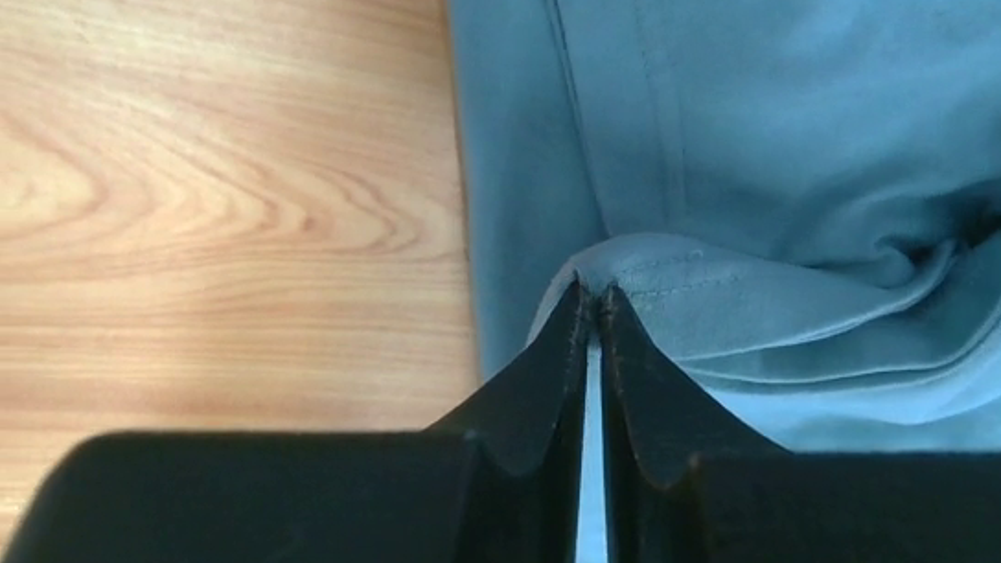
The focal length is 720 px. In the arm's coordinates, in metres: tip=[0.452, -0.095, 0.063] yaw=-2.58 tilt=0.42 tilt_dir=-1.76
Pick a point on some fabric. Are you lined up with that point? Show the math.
Fabric: at (814, 34)
Where the gripper would land: (545, 196)
Gap right in the picture: about 0.068 m
Gap up in the picture: about 0.039 m
Picture right, in the arm's axes = (cos(yaw), sin(yaw)) = (cos(-2.58), sin(-2.58)) = (-0.846, -0.533)
Picture up, in the arm's axes = (-sin(yaw), cos(yaw)) = (0.533, -0.846)
Move = gap right * picture right + gap up * picture up = 0.068 * (-0.846, -0.533) + 0.039 * (0.533, -0.846) = (-0.037, -0.069) m
New position = tip + move = (0.452, -0.095) + (-0.037, -0.069) = (0.415, -0.164) m
Distance to move = sqrt((-0.037)^2 + (-0.069)^2) = 0.078 m
Lined up (within 0.02 m)? 0.078 >= 0.02, so no
